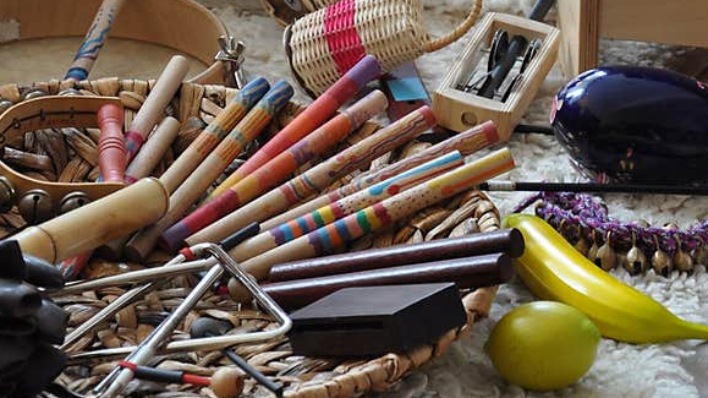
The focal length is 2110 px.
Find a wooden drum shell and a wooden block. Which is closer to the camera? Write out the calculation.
Wooden drum shell: at (55, 22), depth ≈ 153.5 cm
Wooden block: at (376, 320), depth ≈ 109.5 cm
Depths: 109.5 < 153.5
Answer: wooden block
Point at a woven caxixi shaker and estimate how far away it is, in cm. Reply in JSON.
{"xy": [372, 31], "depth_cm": 144.3}
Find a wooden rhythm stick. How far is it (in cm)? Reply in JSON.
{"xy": [384, 214], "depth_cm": 121.0}
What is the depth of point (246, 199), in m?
1.250
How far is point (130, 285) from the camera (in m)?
1.188
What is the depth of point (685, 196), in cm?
134.7
